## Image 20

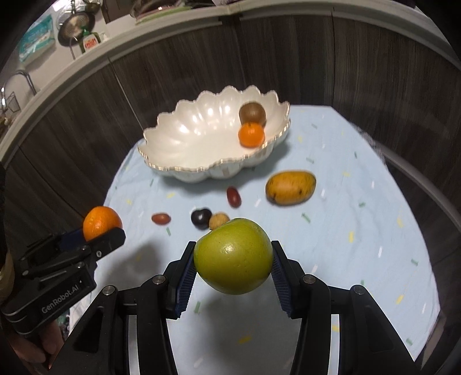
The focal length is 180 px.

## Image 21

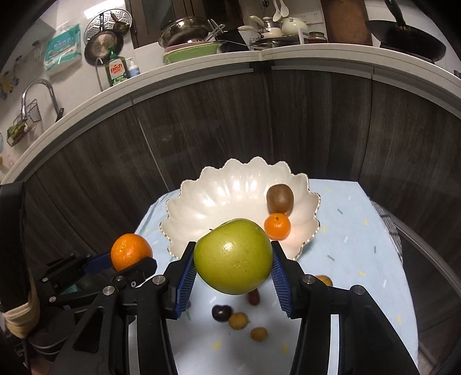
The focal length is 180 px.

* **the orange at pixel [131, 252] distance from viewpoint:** 0.138 meters.
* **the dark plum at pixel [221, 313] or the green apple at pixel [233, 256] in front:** The green apple.
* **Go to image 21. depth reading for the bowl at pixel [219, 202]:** 0.403 meters.
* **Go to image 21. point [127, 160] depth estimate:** 0.448 meters.
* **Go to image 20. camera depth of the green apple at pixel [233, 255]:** 0.084 meters.
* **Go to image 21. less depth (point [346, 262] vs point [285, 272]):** Point [285, 272].
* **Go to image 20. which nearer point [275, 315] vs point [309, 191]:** Point [275, 315].
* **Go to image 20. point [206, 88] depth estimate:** 0.544 meters.
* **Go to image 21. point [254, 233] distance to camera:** 0.094 meters.
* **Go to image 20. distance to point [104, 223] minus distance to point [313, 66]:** -0.220 meters.
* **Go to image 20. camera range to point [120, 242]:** 0.137 meters.
